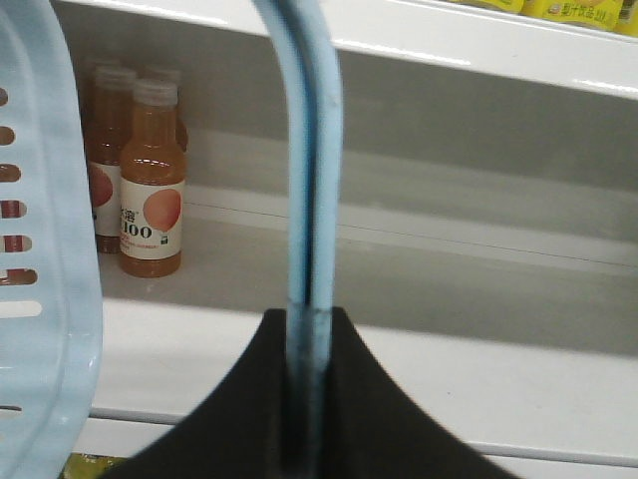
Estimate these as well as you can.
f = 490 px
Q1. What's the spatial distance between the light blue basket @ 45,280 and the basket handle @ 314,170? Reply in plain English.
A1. It comes to 20.7 centimetres.

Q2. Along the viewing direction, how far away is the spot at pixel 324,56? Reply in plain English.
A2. 8.8 centimetres or so.

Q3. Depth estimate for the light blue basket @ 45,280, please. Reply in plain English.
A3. Roughly 24.7 centimetres from the viewpoint.

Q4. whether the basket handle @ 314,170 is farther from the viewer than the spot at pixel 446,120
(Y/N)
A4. N

